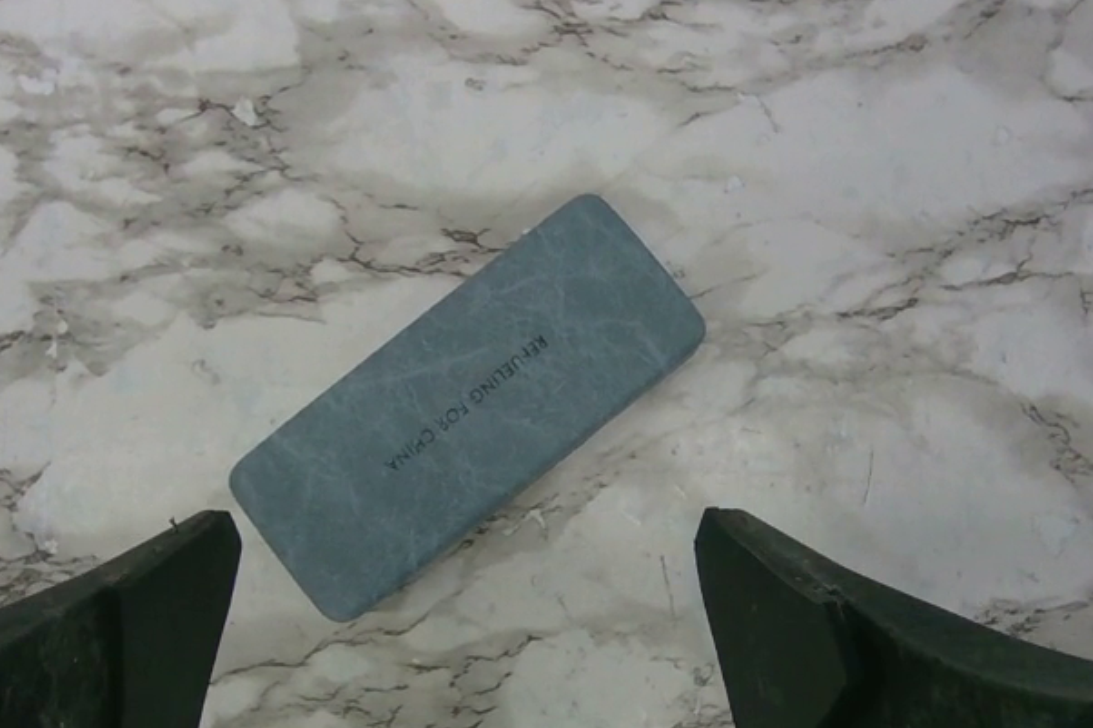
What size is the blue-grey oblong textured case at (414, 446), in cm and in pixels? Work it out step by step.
True size ≈ 15.8 cm
Endpoints: (278, 555), (654, 258)
Size in pixels = √((654 − 278)² + (555 − 258)²) = 479 px
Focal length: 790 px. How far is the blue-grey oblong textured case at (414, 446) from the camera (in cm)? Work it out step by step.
Distance from the camera = focal length × true size ÷ size in pixels = 790 × 15.8 ÷ 479 = 26.1 cm
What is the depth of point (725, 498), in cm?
28.9
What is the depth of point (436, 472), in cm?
25.9
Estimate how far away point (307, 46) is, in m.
0.308
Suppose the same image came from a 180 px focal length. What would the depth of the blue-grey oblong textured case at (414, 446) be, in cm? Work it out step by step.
Distance from the camera = focal length × true size ÷ size in pixels = 180 × 15.8 ÷ 479 = 5.9 cm
